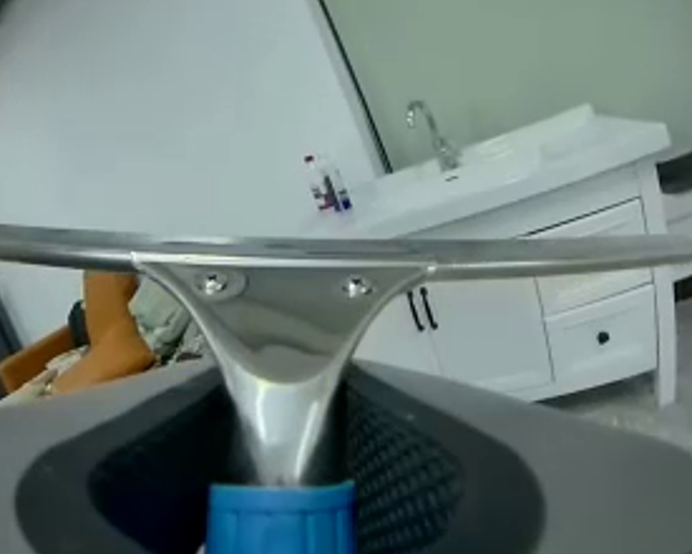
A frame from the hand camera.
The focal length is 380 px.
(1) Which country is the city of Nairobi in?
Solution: Nairobi is in Kenya.
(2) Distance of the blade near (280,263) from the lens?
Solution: ~0.11m
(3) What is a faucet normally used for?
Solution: It is used to control the flow of water into a sink.
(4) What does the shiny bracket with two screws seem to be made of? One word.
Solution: Metal
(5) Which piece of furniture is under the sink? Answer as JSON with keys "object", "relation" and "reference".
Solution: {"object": "white cabinet", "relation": "under", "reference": "sink"}
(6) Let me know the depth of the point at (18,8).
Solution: ~1.44m
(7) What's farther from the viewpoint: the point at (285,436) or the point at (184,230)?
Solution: the point at (184,230)
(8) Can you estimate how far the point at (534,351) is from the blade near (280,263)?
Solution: ~1.09m
